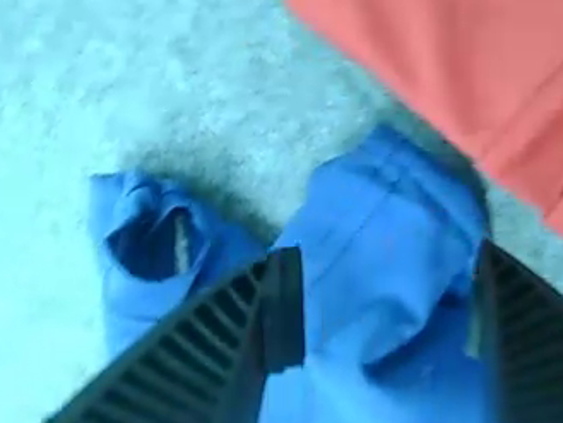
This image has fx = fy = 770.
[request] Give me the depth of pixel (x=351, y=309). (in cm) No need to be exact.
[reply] 23cm
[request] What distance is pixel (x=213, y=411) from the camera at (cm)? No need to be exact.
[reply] 10cm
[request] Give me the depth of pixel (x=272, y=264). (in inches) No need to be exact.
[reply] 5in
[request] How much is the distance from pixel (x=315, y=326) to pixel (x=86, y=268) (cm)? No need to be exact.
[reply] 19cm
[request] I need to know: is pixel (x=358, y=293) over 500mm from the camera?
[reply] No
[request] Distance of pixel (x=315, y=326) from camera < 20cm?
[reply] No
